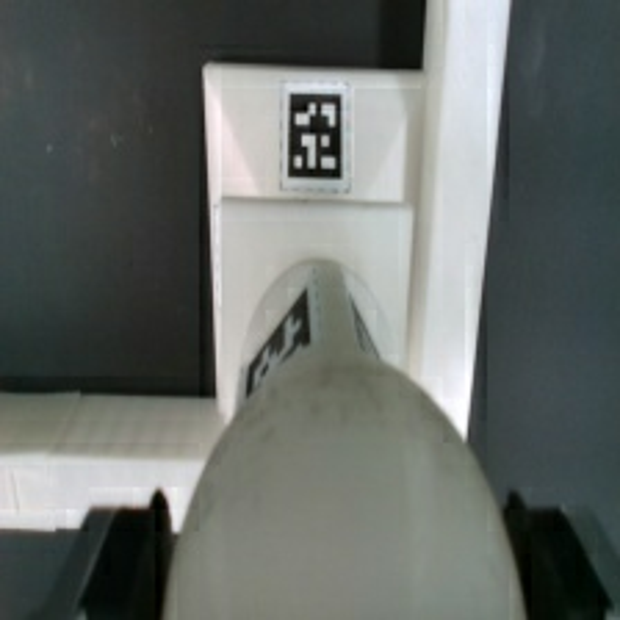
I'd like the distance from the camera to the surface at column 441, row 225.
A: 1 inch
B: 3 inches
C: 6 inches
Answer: C
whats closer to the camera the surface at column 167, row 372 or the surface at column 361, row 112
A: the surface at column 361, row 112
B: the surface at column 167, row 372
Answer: A
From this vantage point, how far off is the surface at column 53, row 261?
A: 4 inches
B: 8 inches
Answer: B
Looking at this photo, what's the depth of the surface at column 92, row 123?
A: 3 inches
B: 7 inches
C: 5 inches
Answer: B
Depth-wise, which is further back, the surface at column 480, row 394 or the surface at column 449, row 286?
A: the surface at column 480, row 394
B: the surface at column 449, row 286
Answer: A
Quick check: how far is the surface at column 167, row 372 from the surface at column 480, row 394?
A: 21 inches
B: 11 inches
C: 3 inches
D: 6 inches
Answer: D
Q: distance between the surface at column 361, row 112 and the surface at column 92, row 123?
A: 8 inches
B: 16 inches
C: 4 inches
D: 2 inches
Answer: C
